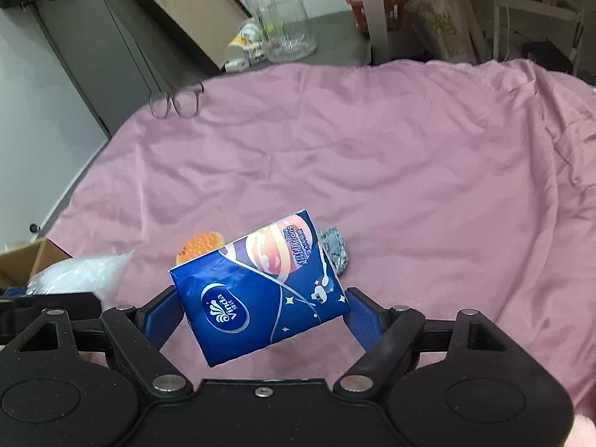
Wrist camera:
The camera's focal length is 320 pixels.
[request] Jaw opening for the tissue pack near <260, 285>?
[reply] 4.6 cm
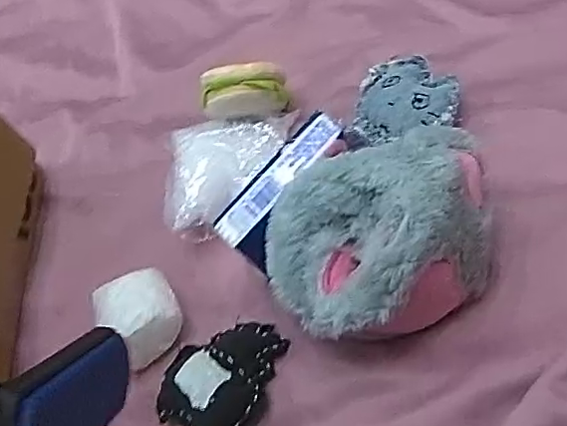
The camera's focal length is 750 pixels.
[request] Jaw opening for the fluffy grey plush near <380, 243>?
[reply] 9.6 cm
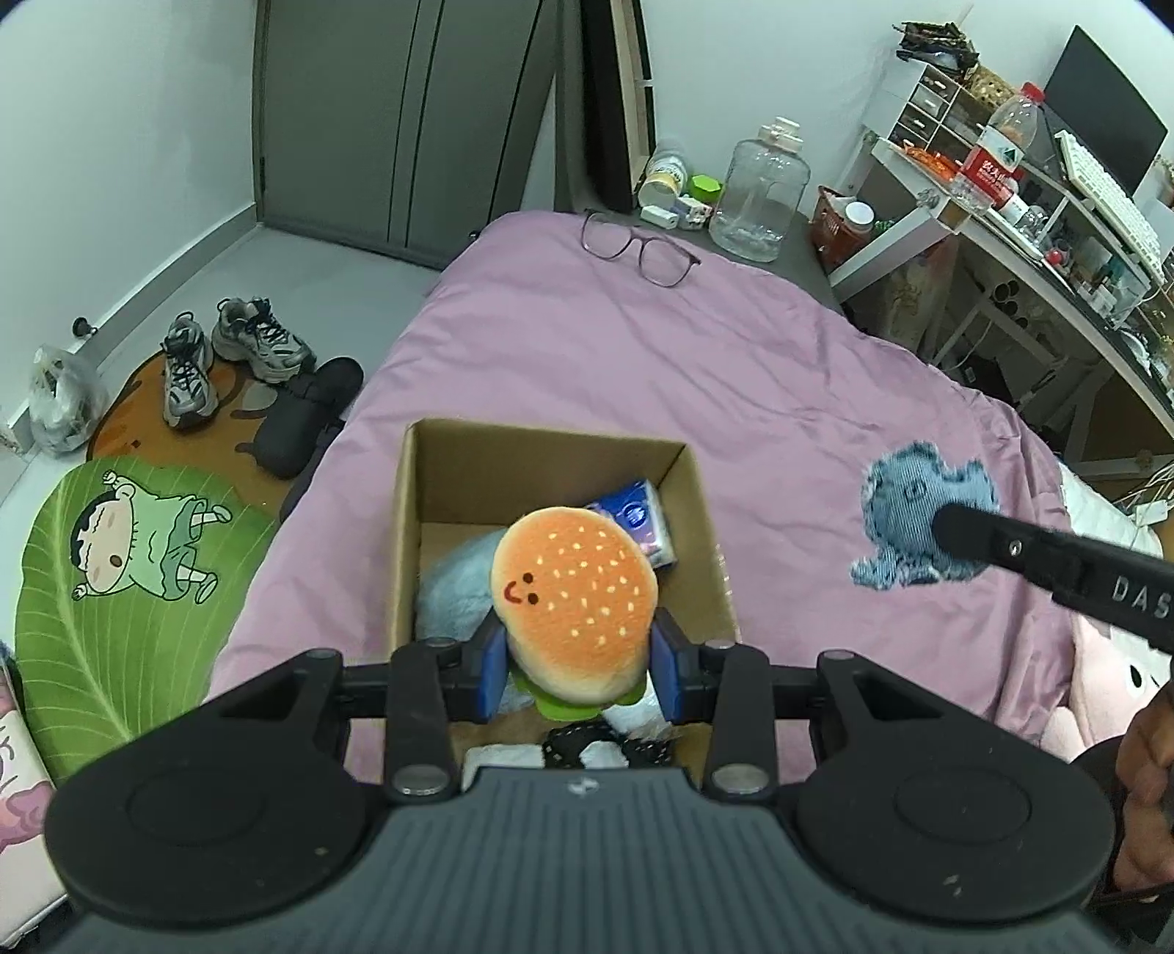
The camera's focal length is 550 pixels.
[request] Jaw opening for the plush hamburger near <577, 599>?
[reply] 4.1 cm
